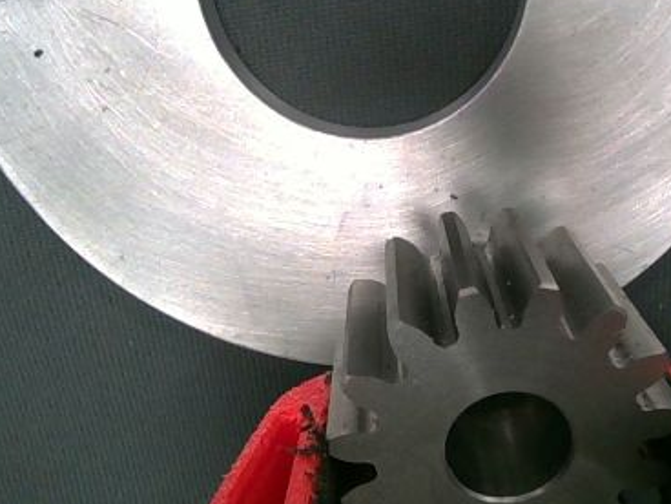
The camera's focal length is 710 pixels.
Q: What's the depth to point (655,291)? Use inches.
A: 5.0 in.
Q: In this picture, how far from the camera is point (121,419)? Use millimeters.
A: 150 mm.
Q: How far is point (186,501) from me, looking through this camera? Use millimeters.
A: 156 mm.
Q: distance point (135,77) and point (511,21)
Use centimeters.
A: 6.1 cm.
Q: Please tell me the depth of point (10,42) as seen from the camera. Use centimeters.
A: 11.5 cm.
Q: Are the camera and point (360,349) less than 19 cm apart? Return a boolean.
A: True
